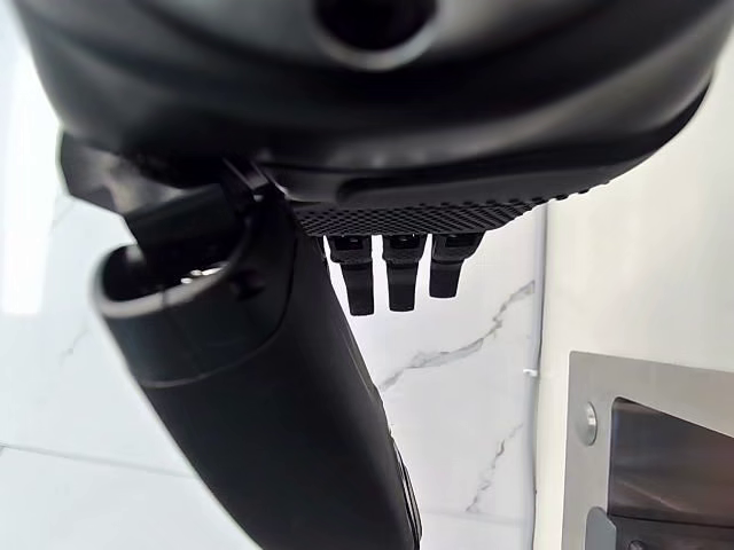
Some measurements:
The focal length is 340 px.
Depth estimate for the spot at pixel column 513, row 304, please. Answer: ~41.4 cm
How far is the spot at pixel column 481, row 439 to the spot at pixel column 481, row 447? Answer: ~1.0 cm
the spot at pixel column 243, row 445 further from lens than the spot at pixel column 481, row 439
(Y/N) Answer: N
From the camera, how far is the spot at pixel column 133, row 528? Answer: ~43.6 cm
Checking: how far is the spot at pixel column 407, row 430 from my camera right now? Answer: ~43.7 cm
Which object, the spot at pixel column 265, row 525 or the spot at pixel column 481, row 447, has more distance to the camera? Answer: the spot at pixel column 481, row 447
